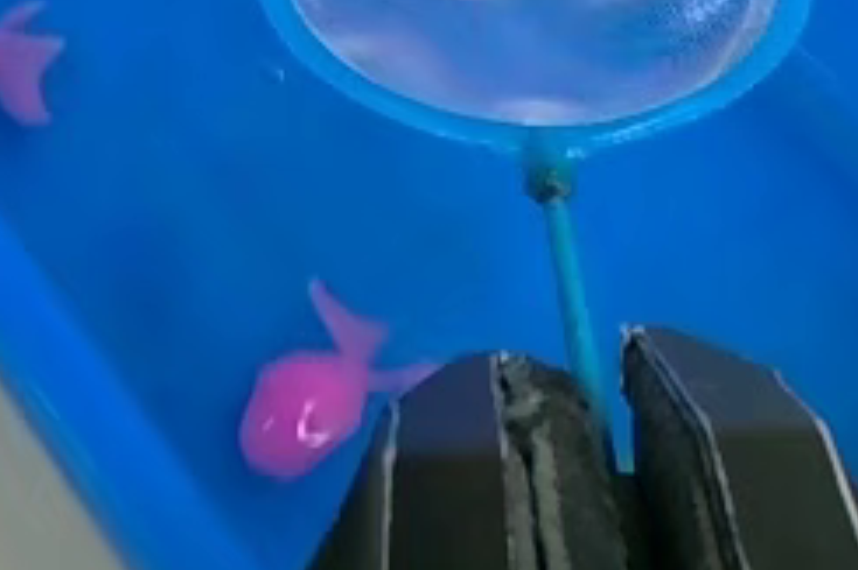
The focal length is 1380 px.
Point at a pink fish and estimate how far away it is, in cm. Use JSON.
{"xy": [306, 410], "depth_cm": 23.3}
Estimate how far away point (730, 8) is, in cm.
18.0
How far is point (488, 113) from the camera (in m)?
0.173
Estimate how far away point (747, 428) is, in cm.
7.3
